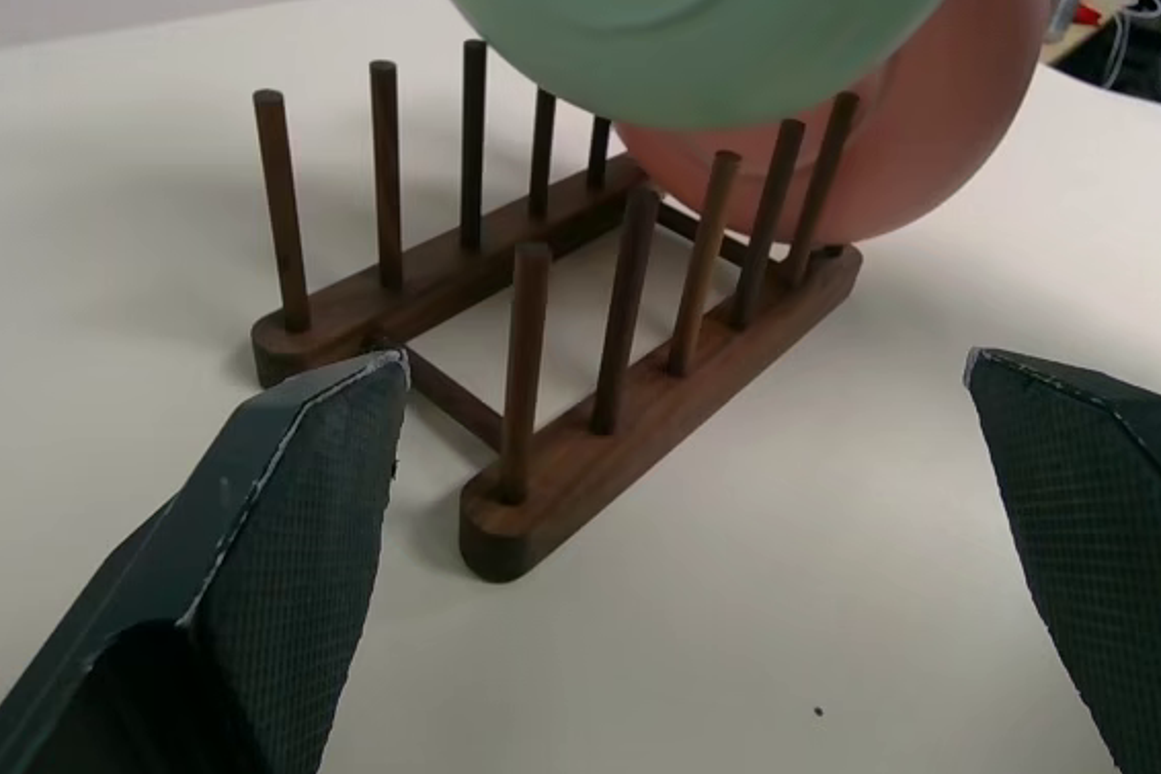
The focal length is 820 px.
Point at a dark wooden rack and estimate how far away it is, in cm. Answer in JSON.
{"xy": [556, 473], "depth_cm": 22.2}
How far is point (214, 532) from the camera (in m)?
0.061
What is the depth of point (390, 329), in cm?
27.2
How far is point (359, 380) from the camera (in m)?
0.087
